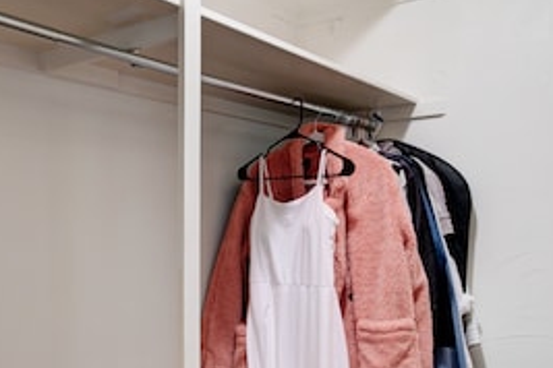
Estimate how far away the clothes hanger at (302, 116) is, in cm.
164.9
